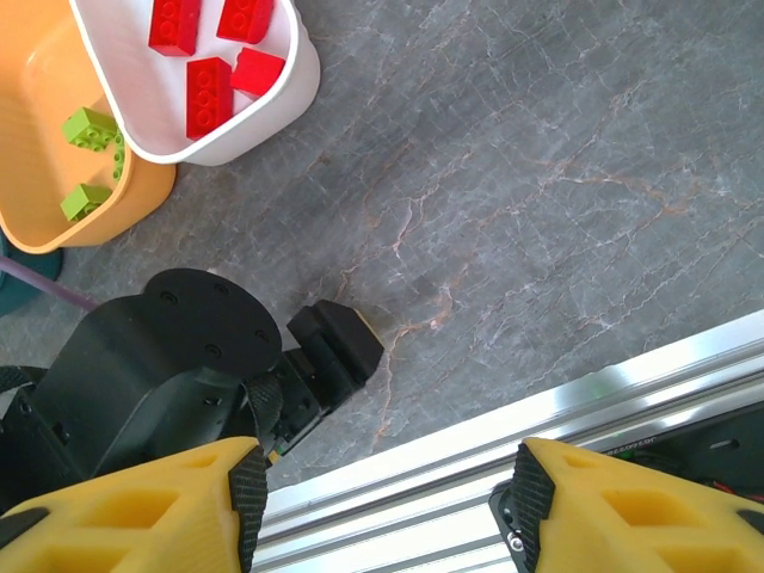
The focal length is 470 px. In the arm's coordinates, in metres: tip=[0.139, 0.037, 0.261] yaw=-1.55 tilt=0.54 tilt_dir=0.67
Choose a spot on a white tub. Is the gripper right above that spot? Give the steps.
White tub: pixel (145, 82)
Spot straight below the gripper: (510, 322)
Gap right in the image ≈ -0.304 m
Gap up in the image ≈ 0.199 m
Image right, in the arm's axes = (cos(yaw), sin(yaw)) = (cos(-1.55), sin(-1.55)) = (0.021, -1.000)
Image up, in the arm's axes = (-sin(yaw), cos(yaw)) = (1.000, 0.021)
Move = gap right × image right + gap up × image up = -0.304 × (0.021, -1.000) + 0.199 × (1.000, 0.021) = (0.193, 0.308) m
Target = tip + move = (0.139, 0.037) + (0.193, 0.308) = (0.332, 0.345) m
Length of the move = √(0.193² + 0.308²) = 0.363 m
Lined up (within 0.02 m)? 0.363 ≥ 0.02, so no
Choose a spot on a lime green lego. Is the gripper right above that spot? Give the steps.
Lime green lego: pixel (86, 197)
Spot straight below the gripper: (510, 322)
Gap right in the image ≈ -0.364 m
Gap up in the image ≈ 0.102 m
Image right, in the arm's axes = (cos(yaw), sin(yaw)) = (cos(-1.55), sin(-1.55)) = (0.021, -1.000)
Image up, in the arm's axes = (-sin(yaw), cos(yaw)) = (1.000, 0.021)
Move = gap right × image right + gap up × image up = -0.364 × (0.021, -1.000) + 0.102 × (1.000, 0.021) = (0.094, 0.366) m
Target = tip + move = (0.139, 0.037) + (0.094, 0.366) = (0.233, 0.403) m
Length of the move = √(0.094² + 0.366²) = 0.378 m
Lined up (within 0.02 m)? 0.378 ≥ 0.02, so no
